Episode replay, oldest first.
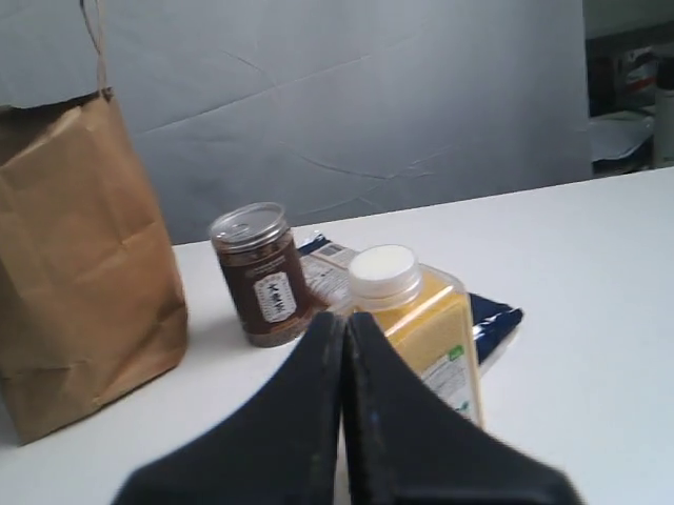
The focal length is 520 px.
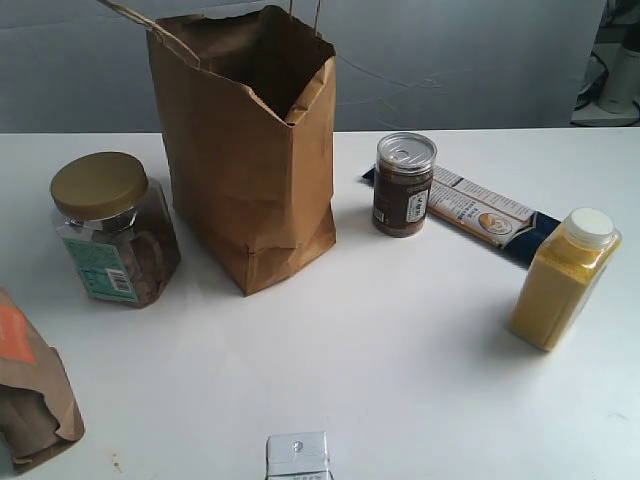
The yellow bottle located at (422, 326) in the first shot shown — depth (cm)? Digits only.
28

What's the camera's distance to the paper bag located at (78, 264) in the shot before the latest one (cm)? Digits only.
43

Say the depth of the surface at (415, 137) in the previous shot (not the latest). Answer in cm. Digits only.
84

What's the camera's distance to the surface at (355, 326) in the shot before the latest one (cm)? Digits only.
11

